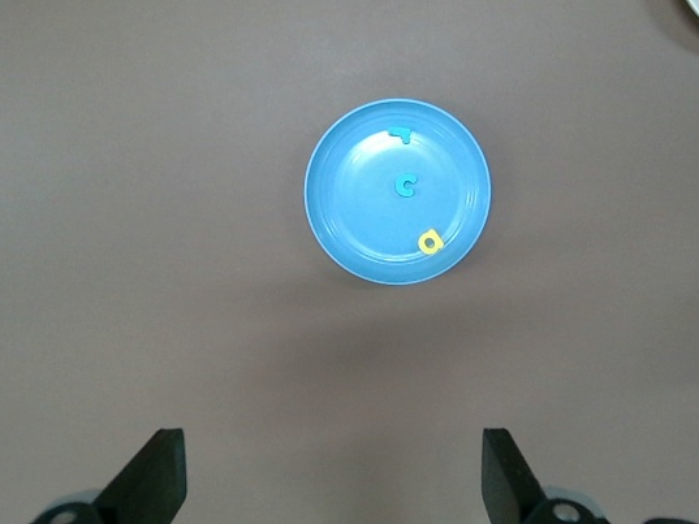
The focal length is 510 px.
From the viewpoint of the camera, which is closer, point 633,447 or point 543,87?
point 543,87

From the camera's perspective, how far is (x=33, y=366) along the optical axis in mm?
622

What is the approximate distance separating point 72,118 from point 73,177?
64mm

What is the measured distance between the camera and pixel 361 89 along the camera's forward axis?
53.5cm

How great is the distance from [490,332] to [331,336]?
18.5 centimetres

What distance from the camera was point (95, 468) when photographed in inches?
25.46

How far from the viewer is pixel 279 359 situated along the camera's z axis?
60.3 cm

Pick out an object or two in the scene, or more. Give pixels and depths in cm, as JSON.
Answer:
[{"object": "blue plate", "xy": [357, 211], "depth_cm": 55.5}]

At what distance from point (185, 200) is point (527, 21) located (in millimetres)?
416

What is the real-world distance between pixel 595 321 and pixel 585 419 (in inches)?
4.84

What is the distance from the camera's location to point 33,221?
1.915 ft

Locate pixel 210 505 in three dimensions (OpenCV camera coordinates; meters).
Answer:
(-0.176, 0.308, 0.650)

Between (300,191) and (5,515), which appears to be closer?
(300,191)

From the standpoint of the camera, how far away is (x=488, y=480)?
140 mm

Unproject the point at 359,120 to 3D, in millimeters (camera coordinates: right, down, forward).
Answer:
(11, -149, 527)

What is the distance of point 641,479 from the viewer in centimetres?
61.1

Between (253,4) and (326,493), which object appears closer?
(253,4)

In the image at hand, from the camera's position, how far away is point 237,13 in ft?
1.720
